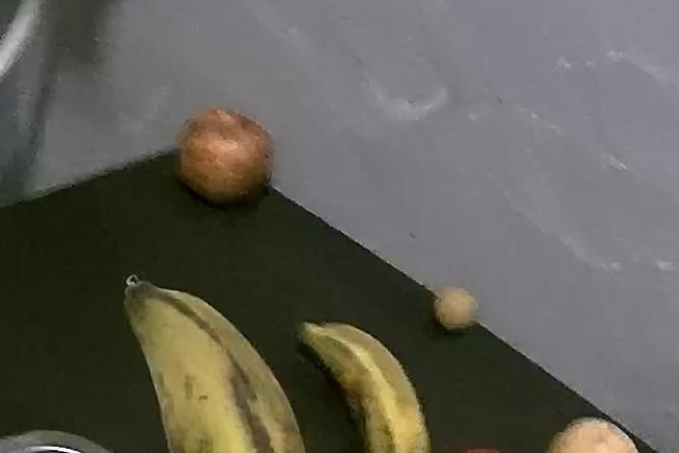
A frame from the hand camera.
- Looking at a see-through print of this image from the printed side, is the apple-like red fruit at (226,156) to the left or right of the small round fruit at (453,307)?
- left
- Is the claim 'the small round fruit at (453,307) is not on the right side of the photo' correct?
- no
